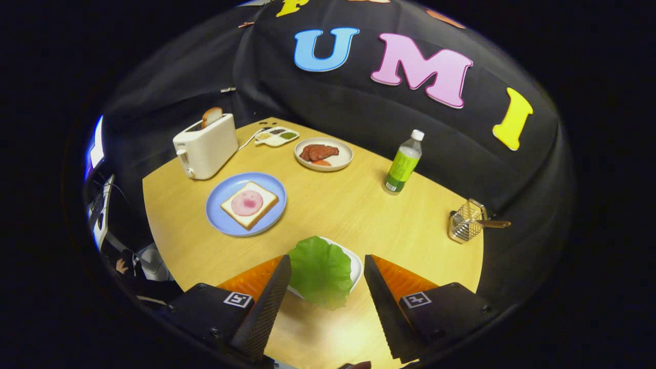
When you look at this picture and think about how far things are from the camera, which would you say is nearer, the beige plate located at column 338, row 163 or the blue plate located at column 218, row 205?
blue plate

What's the camera's distance to the white toaster located at column 206, row 146, in centimetres? Roughly is fine. Digits only.
36

Could you work out the distance between the beige plate located at column 338, row 163 and the green-labelled bottle located at column 404, row 163, in centimetres? Roughly is fine. Digits only.
23

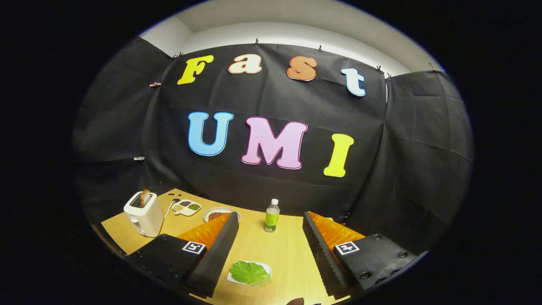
When you look at this picture and think about how far things are from the camera, which would you say is nearer, the bottle located at column 272, row 215 or the spot at column 297, row 84?
bottle located at column 272, row 215

What's the camera's distance to the wooden table located at column 283, row 250, in centimetres? Roughly is fine. Digits only.
48

Could you work out the distance between the wooden table located at column 283, row 250 and the bottle located at column 272, row 215, in centimetres? Roughly is fine. Digits only.
20

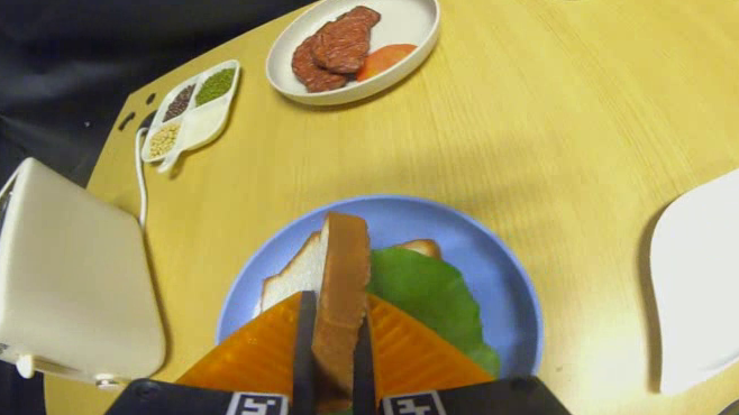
When you look at this picture and think about how far things are from the camera, which would you say is nearer, the bread slice located at column 343, row 291 or the blue plate located at column 499, row 263?
bread slice

What's the camera's distance to the spot at column 538, row 71, in centimetres? Roughly is fine. Digits only.
27

Could you work out the distance between the bread slice located at column 343, row 291 and the spot at column 246, row 274, in centimetres? Roughly is fine. Digits only.
14

